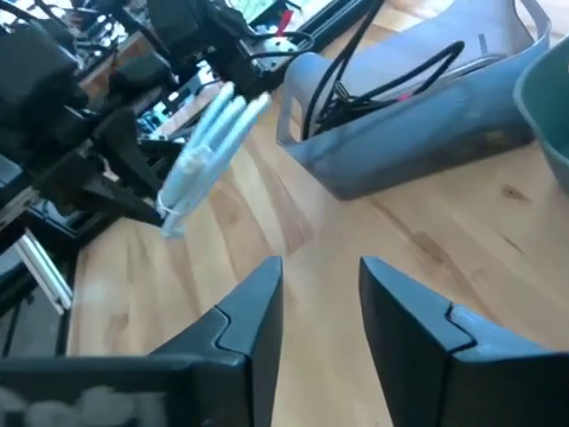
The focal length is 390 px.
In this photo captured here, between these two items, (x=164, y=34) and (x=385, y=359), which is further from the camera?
(x=164, y=34)

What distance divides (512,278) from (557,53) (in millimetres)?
130

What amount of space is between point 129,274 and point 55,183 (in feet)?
0.81

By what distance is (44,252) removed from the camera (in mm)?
534

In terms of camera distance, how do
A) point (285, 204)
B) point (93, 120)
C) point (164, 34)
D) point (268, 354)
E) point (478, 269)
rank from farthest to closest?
1. point (164, 34)
2. point (285, 204)
3. point (93, 120)
4. point (478, 269)
5. point (268, 354)

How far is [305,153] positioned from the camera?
0.968 ft

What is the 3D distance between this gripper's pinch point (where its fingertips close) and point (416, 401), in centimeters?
4.1

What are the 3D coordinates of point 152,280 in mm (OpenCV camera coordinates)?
(-150, 76, 438)

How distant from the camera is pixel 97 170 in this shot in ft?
0.89

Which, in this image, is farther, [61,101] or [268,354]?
[61,101]

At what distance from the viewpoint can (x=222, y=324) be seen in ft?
0.22

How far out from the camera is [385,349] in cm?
9.1

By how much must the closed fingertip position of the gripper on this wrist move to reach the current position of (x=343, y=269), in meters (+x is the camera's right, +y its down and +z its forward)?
(0.033, 0.026, 0.191)

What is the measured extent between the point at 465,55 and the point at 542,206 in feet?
0.61

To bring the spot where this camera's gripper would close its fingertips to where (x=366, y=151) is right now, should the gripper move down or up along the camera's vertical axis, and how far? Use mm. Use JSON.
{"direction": "up", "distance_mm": 65}

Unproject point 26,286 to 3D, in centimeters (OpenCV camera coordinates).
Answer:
(-40.1, 11.3, 60.1)

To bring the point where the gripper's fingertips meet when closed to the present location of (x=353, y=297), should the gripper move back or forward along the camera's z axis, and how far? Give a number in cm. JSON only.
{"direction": "forward", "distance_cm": 17.1}

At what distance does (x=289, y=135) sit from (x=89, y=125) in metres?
0.15

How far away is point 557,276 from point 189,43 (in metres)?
0.45

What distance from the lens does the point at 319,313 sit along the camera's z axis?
0.29 metres

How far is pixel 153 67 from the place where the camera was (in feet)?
0.99

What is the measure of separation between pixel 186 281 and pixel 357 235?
19.2cm

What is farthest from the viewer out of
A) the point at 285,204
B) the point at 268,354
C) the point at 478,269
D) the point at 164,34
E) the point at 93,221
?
the point at 93,221

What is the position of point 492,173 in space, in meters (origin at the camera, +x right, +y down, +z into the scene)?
(0.153, -0.029, 0.277)

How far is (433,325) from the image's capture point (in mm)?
68

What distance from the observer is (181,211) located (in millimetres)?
266

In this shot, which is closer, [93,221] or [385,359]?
[385,359]
